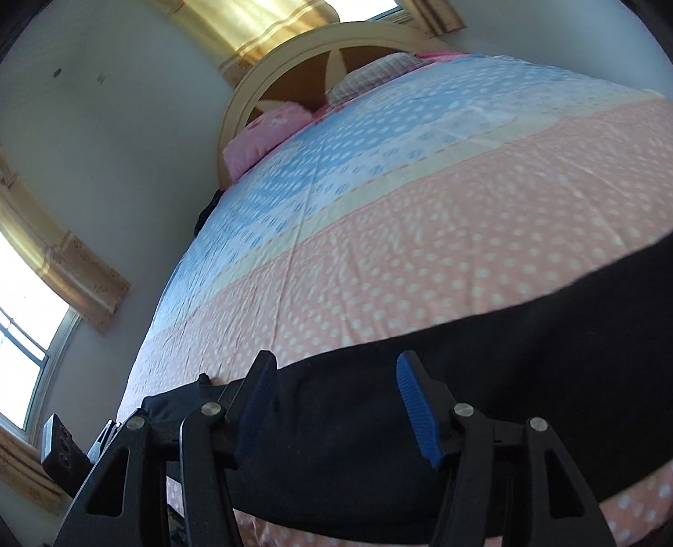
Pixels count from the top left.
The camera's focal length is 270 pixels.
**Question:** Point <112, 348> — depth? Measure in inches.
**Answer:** roughly 45.3 inches

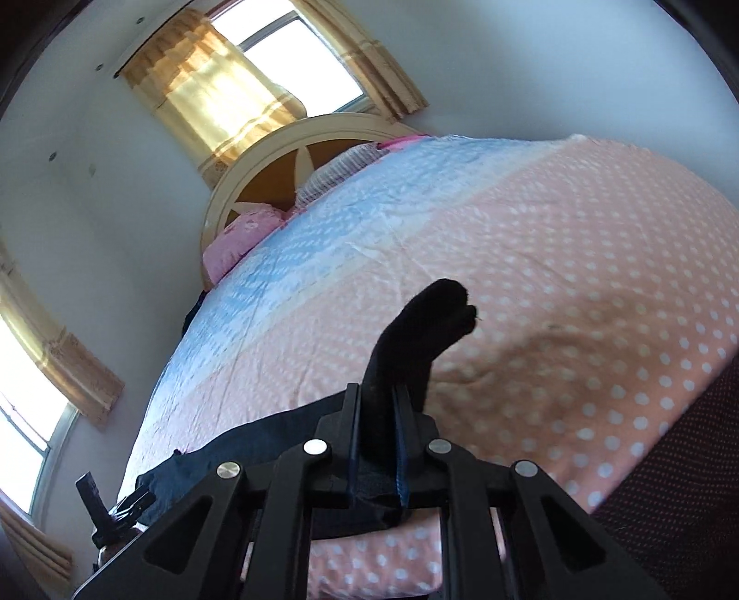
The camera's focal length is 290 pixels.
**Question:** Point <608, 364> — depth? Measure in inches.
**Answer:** roughly 5.8 inches

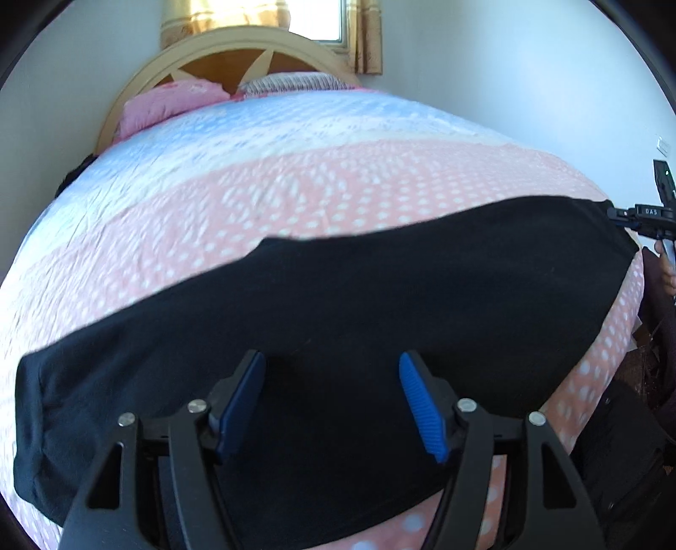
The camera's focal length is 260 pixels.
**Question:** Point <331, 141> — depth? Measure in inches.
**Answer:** roughly 14.9 inches

